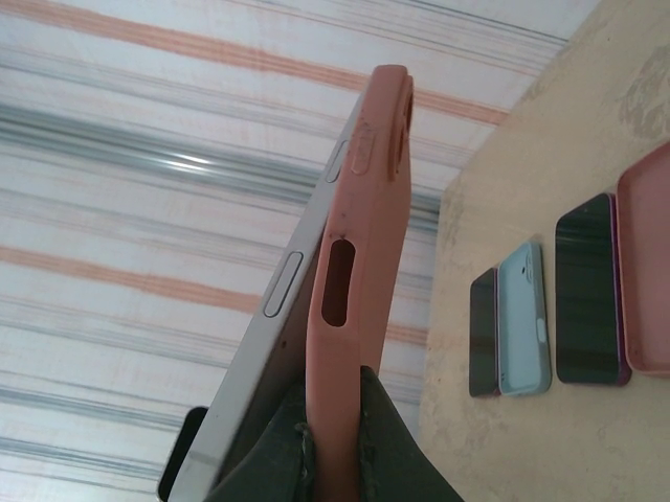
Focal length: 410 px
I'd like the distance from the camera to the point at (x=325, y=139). 28.0 in
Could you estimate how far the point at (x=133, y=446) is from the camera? 26.4 in
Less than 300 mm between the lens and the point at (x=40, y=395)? No
